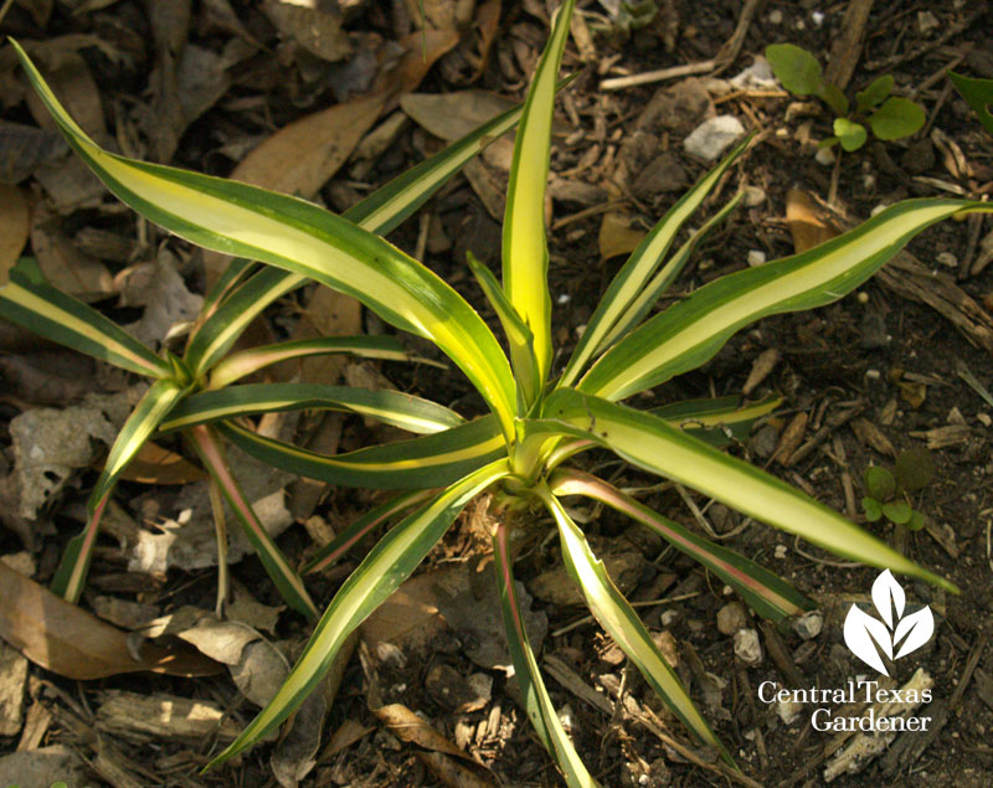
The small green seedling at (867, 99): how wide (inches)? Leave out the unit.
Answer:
1.5
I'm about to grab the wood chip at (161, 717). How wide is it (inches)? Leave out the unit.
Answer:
0.6
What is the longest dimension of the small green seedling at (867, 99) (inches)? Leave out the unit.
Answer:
2.6
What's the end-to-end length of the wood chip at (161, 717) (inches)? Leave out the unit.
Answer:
2.0
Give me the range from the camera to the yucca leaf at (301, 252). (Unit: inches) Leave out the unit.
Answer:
14.1
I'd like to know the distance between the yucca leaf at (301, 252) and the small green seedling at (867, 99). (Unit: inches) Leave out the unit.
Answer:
9.5
